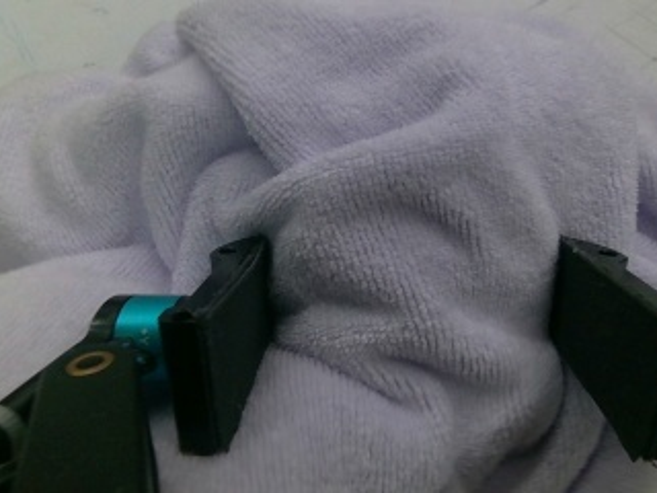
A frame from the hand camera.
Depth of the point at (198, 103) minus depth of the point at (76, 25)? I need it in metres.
Depth difference is -0.096 m.

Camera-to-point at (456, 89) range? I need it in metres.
0.098 m.

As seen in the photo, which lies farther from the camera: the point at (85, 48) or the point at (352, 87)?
It would be the point at (85, 48).

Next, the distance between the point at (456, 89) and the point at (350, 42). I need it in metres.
0.032 m

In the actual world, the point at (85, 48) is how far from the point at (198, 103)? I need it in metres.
roughly 0.126 m

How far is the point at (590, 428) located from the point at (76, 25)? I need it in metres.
0.246 m or so.

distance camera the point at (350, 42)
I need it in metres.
0.113 m.

